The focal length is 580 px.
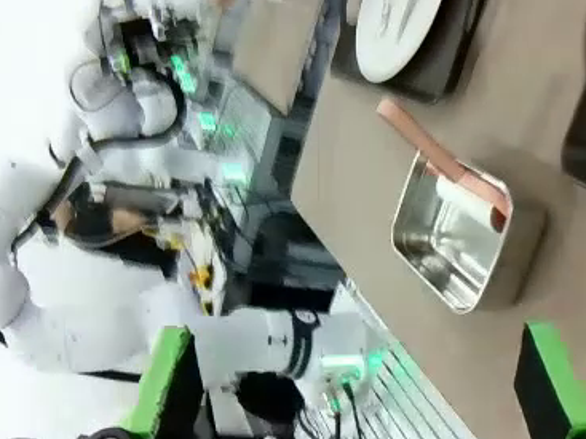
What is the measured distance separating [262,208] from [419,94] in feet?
4.687

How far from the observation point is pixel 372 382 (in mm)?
1019

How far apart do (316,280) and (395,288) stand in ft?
5.988

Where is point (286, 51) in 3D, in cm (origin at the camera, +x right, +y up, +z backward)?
(-3.2, 61.6, -208.0)

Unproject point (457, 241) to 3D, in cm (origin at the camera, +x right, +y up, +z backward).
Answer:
(18.0, -2.6, -62.1)

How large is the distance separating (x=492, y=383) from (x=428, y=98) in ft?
1.196

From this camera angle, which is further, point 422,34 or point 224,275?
point 224,275

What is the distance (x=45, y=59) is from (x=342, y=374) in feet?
14.070

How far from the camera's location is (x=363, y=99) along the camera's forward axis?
907 mm

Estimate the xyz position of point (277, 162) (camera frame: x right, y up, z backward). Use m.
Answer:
(-0.060, 0.207, -2.096)

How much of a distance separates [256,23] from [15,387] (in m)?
2.269

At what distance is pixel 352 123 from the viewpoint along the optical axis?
3.072ft

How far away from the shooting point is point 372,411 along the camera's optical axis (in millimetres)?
1006

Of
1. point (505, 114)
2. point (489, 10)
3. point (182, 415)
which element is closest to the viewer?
point (182, 415)

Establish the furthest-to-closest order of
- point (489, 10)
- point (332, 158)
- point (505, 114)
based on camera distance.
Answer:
1. point (332, 158)
2. point (489, 10)
3. point (505, 114)

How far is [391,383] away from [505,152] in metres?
0.535

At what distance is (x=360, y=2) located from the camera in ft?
3.273

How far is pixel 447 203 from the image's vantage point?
2.104ft

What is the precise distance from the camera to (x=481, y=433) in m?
0.529

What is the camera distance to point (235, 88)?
2.790m

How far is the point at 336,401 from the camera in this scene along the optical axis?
3.378 feet

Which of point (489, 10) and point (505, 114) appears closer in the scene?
point (505, 114)

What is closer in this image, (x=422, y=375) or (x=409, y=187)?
(x=409, y=187)
